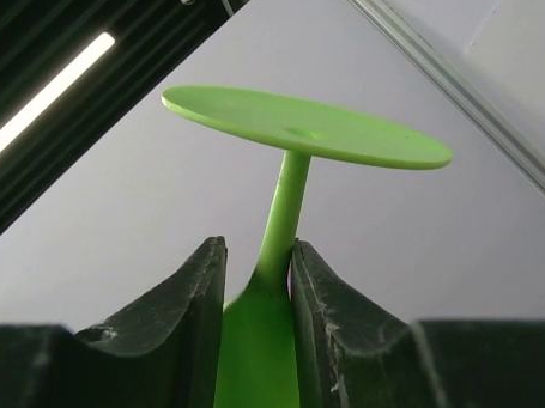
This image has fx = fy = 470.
Q: please estimate depth for the spot at 294,32
A: 0.817 meters
Q: Who's closer to the camera, the spot at 26,123 or the spot at 427,129?
A: The spot at 427,129
Q: I need the depth offset of the spot at 77,23 relative to the spot at 1,293, please.
A: 1.609 meters
